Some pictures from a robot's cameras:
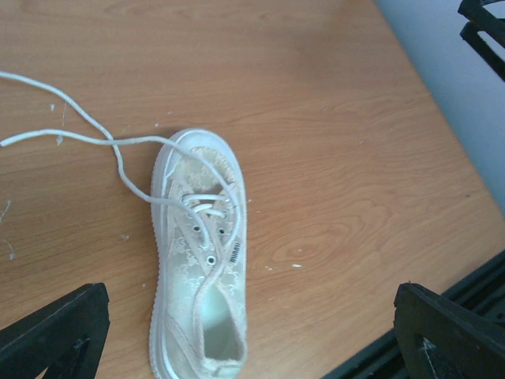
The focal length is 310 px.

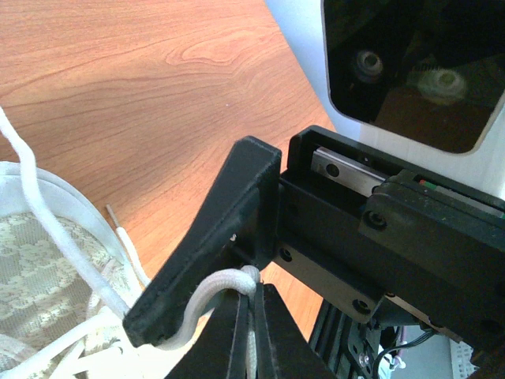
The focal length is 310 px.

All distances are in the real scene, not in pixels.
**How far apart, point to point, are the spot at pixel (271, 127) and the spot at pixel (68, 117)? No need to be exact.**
255 mm

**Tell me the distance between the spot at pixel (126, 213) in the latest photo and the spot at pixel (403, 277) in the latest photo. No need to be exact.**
181 mm

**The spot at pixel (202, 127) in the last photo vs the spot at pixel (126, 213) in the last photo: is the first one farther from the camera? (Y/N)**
Y

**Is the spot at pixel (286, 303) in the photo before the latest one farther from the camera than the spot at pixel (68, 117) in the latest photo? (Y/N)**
Y

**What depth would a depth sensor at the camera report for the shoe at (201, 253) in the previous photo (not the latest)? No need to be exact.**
259 mm

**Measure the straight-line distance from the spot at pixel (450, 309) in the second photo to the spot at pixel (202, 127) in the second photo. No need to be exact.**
258 mm

